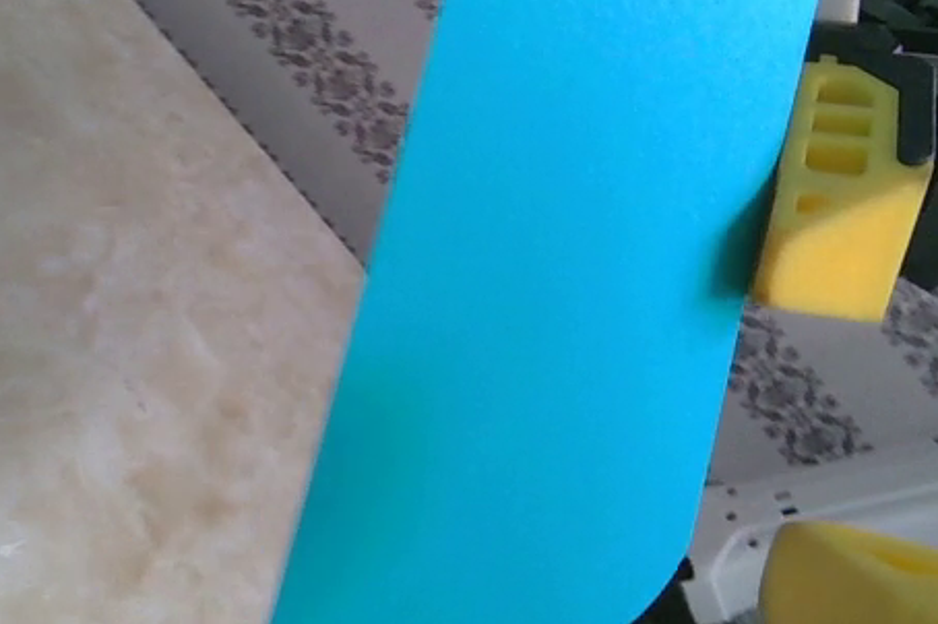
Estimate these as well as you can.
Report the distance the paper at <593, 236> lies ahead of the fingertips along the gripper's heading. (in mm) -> 61 millimetres
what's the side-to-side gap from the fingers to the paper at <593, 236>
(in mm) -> Right: 41 millimetres
